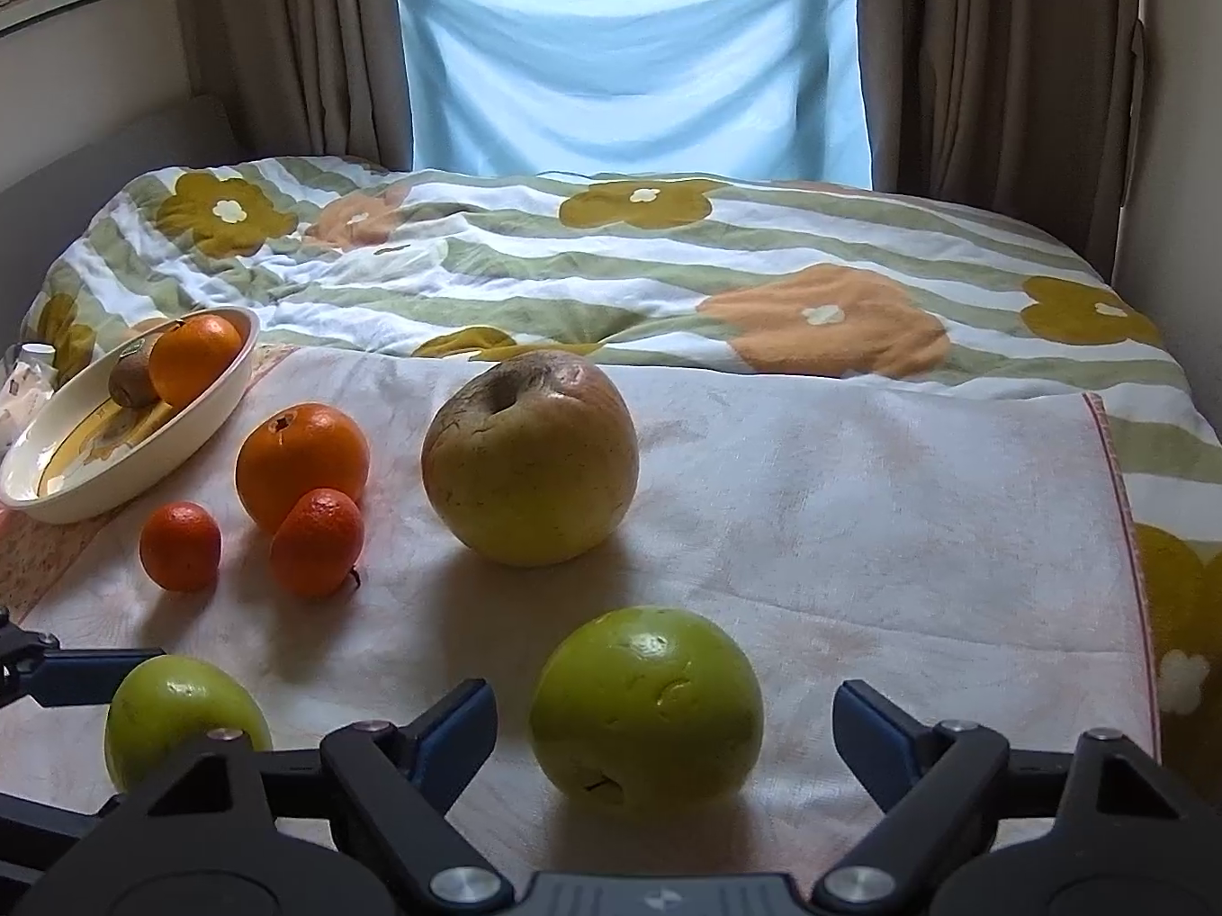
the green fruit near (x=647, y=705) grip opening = 4.7 cm
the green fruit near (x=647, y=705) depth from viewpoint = 12.2 cm
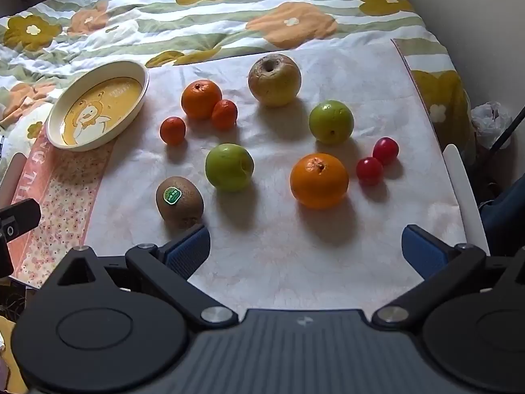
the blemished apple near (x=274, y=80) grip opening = 7.1 cm
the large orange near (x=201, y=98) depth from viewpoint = 37.9 cm
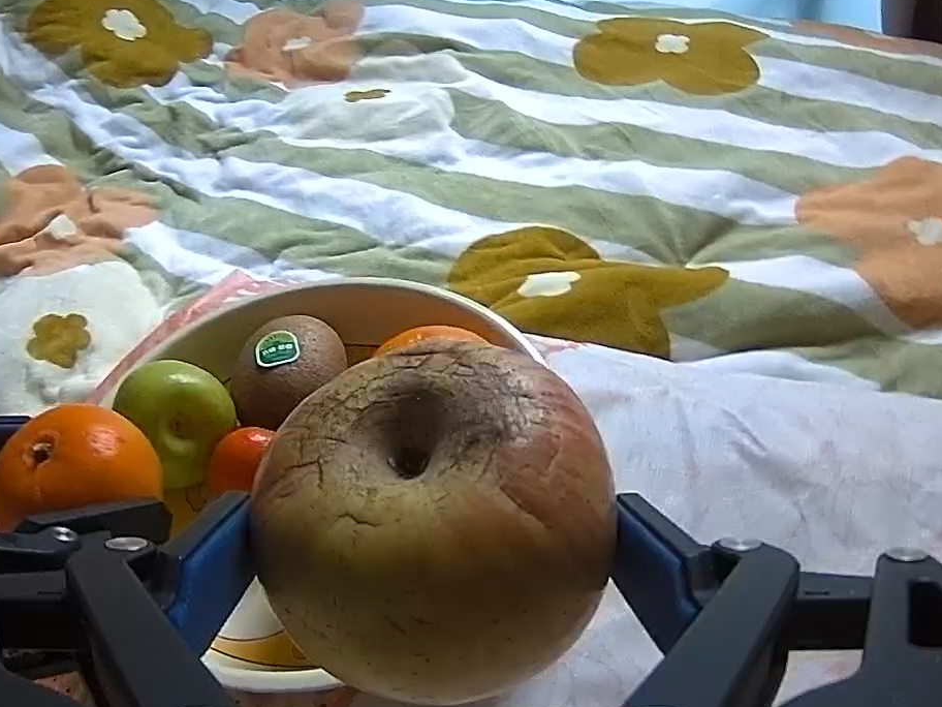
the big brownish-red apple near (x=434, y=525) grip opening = 6.1 cm
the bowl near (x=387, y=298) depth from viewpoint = 35.0 cm
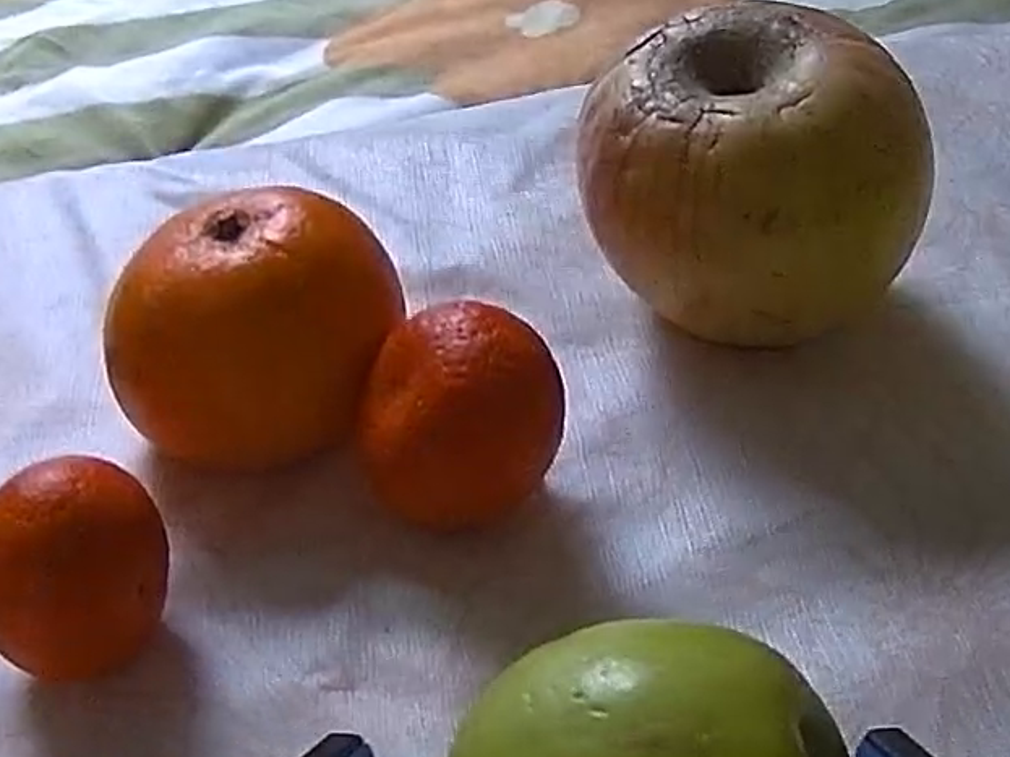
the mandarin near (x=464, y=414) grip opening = 3.5 cm
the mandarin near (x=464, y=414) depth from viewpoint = 19.8 cm
